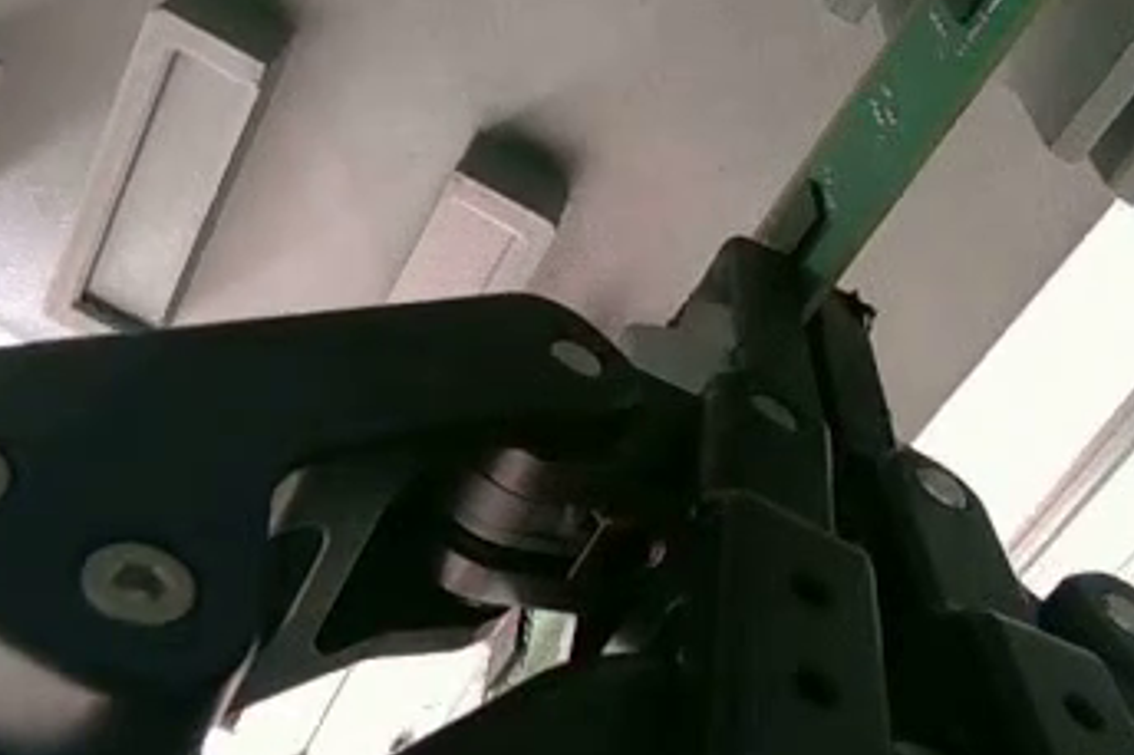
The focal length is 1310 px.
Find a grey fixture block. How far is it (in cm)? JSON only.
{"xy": [189, 97], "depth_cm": 19.0}
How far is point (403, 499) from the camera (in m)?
0.109
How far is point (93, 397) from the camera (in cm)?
8.6
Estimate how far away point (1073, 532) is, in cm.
24.5
